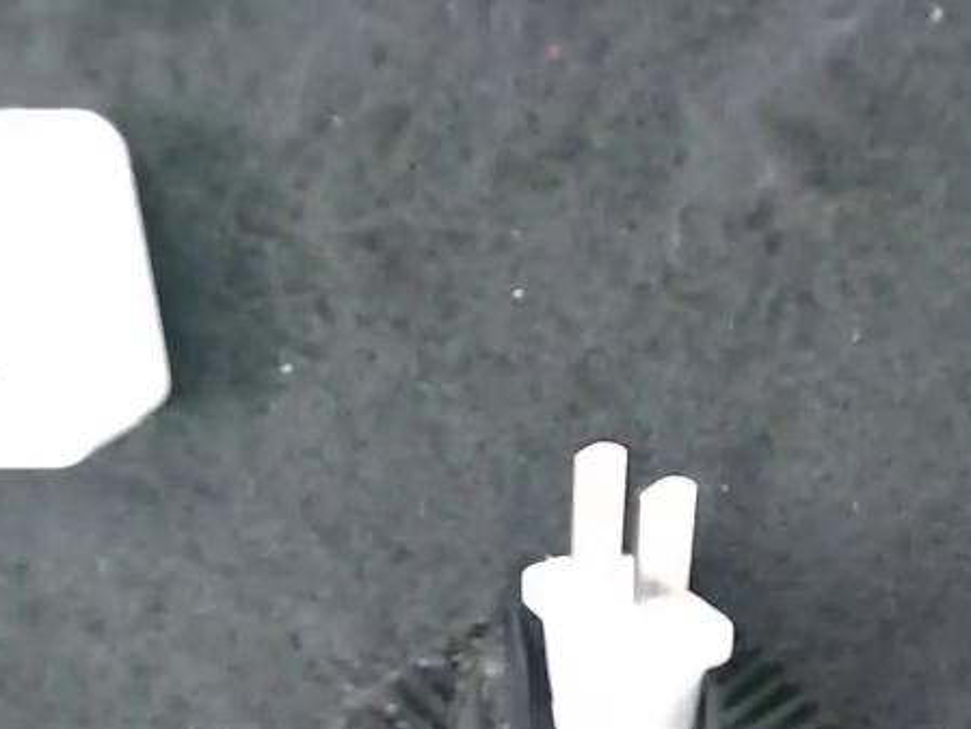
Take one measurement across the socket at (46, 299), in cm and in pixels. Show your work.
True span: about 3.1 cm
Endpoints: (46, 109), (46, 468)
Apparent span = 468 - 109 = 359 px
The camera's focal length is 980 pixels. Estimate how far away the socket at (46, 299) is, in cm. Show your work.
Depth = focal length * true span / apparent span = 980 * 3.1 / 359 = 8.5 cm
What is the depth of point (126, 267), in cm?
9.0
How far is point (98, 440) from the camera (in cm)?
9.1
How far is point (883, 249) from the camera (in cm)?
10.1
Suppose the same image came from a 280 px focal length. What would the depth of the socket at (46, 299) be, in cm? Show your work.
Depth = focal length * true span / apparent span = 280 * 3.1 / 359 = 2.4 cm
